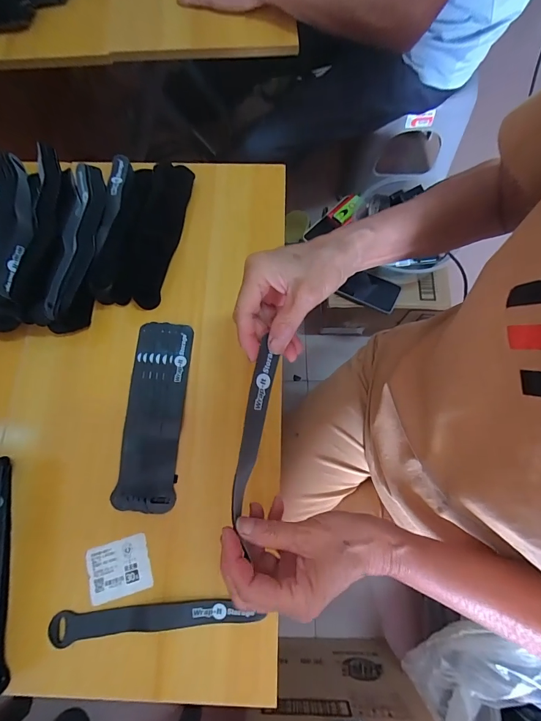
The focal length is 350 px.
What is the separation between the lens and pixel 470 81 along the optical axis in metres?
0.740

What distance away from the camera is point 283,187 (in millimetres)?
494

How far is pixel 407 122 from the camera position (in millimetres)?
789

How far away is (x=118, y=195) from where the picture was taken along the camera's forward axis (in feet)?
1.417

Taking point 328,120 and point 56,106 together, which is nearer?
point 328,120

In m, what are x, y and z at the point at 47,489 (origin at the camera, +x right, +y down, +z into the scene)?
(-0.257, 0.149, 0.399)

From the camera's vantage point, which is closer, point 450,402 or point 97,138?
point 450,402

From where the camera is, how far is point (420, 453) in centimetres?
31.8

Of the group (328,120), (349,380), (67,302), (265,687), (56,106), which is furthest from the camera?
(56,106)

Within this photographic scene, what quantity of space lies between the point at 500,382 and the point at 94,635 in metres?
0.400

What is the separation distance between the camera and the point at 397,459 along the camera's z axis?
36.1 centimetres

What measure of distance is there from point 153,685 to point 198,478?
176 millimetres

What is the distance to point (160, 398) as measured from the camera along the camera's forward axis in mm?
373

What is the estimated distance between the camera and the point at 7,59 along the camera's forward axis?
53.8cm

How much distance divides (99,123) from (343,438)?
1101mm

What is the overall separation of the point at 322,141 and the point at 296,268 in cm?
59.9

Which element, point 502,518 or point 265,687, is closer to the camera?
point 502,518

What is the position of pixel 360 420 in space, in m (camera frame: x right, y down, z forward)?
(0.111, 0.074, 0.424)

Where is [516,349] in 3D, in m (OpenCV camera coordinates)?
(0.154, -0.007, 0.216)

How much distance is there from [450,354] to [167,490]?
0.962 ft

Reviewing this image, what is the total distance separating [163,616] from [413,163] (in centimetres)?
148.0

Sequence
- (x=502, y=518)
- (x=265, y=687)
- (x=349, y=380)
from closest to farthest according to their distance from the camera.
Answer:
(x=502, y=518)
(x=265, y=687)
(x=349, y=380)

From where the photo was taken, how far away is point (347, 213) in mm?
785
